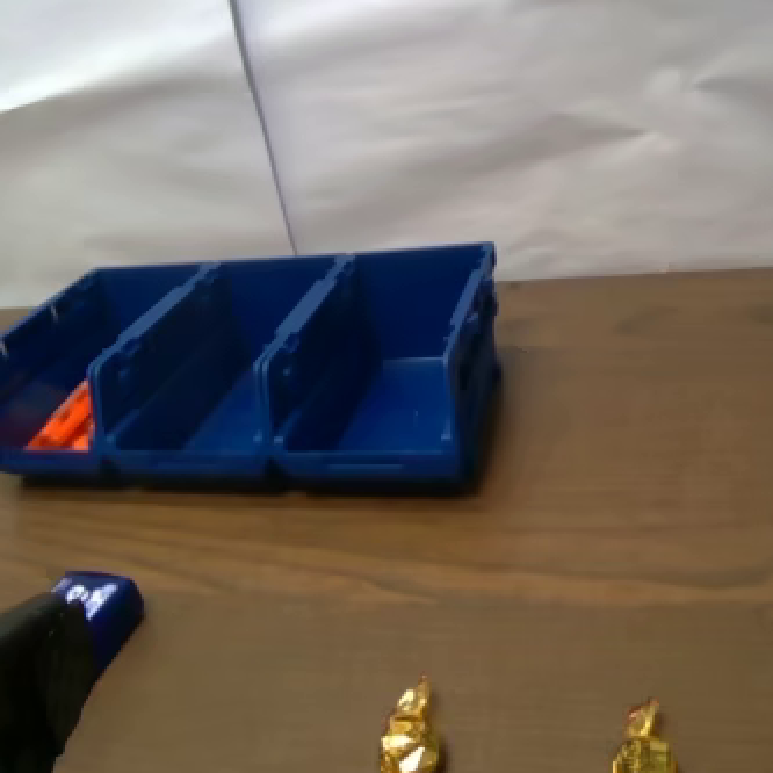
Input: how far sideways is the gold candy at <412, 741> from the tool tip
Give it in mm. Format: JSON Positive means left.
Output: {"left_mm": 16}
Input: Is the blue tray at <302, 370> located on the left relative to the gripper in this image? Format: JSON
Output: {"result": true}
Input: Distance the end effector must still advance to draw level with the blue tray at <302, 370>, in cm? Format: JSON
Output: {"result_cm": 29.0}
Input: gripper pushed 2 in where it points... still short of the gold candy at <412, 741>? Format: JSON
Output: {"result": true}
